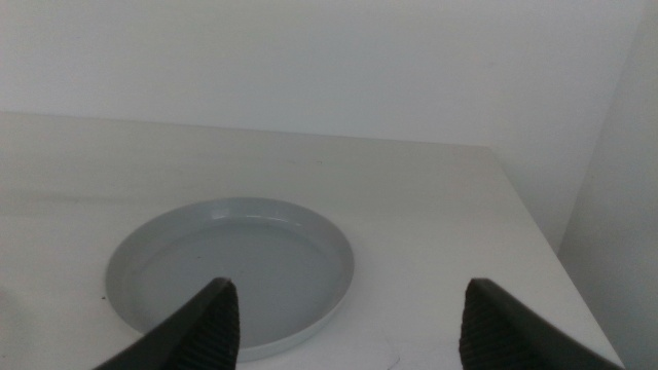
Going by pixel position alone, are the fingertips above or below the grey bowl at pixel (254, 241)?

below

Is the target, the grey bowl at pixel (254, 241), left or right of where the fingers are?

left

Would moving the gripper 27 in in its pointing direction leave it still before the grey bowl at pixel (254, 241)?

no

